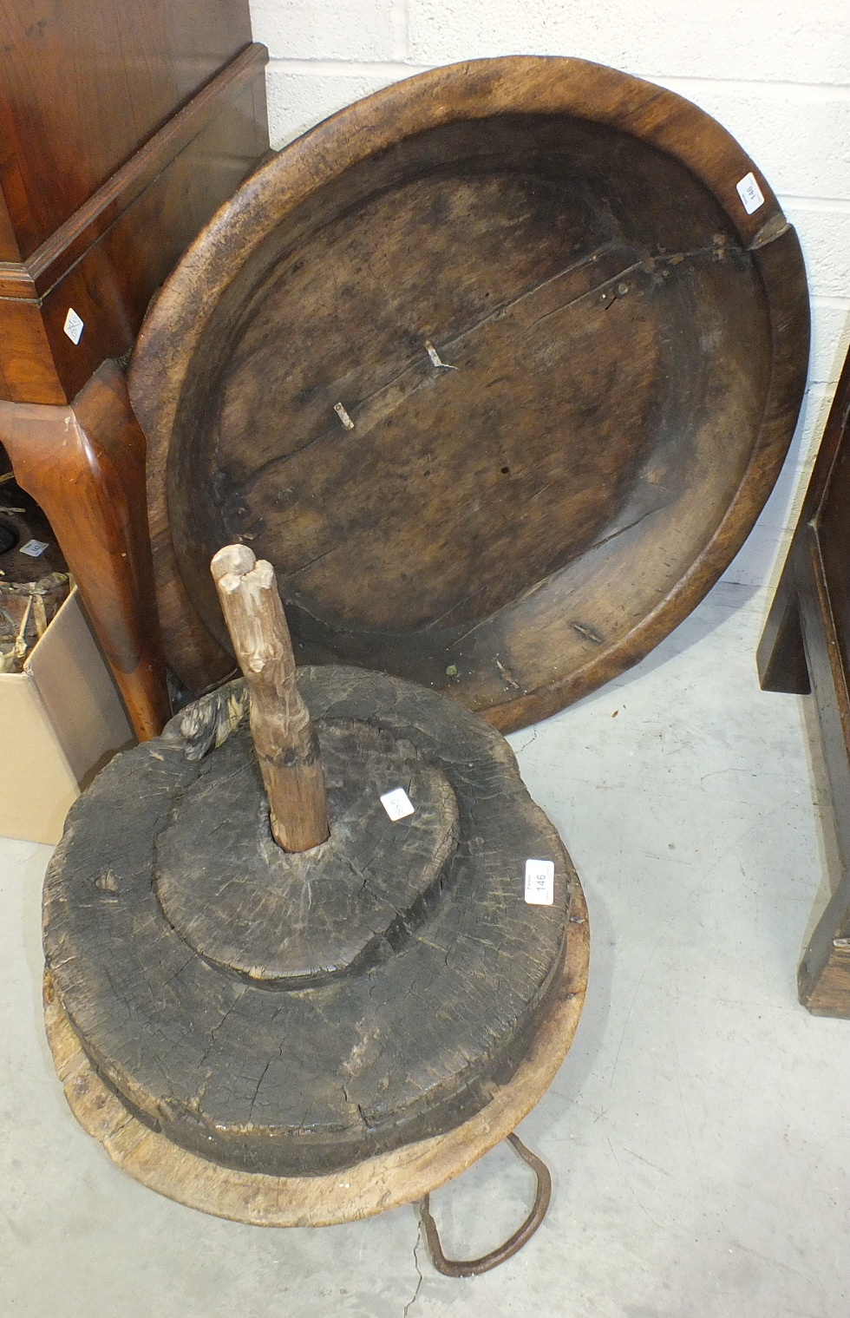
How wide is the wooden bowl rim located at (414,119) from the gripper's point of view? A rough figure will do.
=> 62 centimeters
Estimate how far from the lens the wooden bowl rim located at (414,119) is. A rough figure will do.
=> 126 centimeters
is the metal carrying handle located at (510,1242) over 9 centimeters wide
True or false?
=> true
Judging from the image, how far is the wooden pestle handle located at (274,698) from the wooden bowl rim located at (414,119)? A rough figure will do.
=> 54 centimeters
